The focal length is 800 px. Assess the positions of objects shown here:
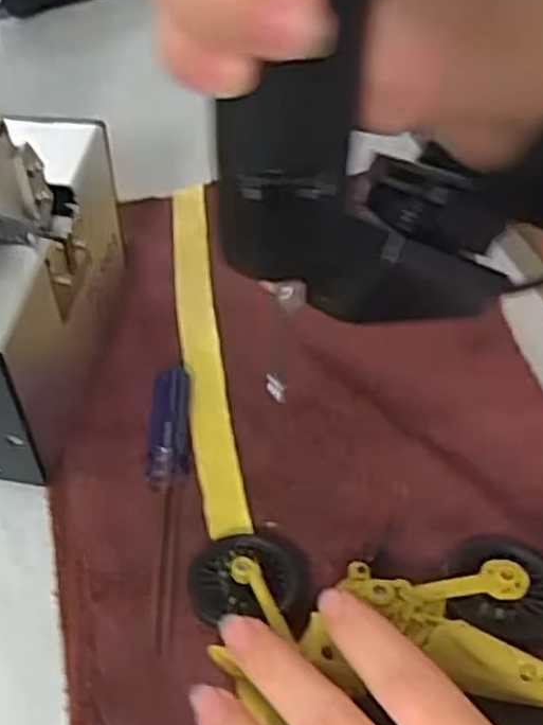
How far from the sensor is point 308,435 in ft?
1.035

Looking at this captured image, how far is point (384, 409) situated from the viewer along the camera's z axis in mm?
328

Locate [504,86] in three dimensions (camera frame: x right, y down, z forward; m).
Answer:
(0.052, -0.061, 0.207)

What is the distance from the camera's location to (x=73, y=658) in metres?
0.251

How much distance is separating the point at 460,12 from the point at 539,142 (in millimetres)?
48

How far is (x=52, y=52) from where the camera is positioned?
0.529 meters

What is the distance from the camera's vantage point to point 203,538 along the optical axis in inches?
11.11

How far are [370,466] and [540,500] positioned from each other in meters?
0.060

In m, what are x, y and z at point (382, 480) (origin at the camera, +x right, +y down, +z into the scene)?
(0.041, 0.045, 0.303)

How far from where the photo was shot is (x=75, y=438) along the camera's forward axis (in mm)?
315

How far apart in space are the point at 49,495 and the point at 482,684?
16.7 centimetres

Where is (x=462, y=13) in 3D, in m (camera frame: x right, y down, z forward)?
(0.038, -0.070, 0.188)

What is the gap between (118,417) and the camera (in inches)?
12.68

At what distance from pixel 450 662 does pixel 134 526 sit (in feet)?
0.385

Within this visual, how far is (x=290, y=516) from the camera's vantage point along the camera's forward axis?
289 millimetres

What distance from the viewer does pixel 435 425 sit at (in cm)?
32.5
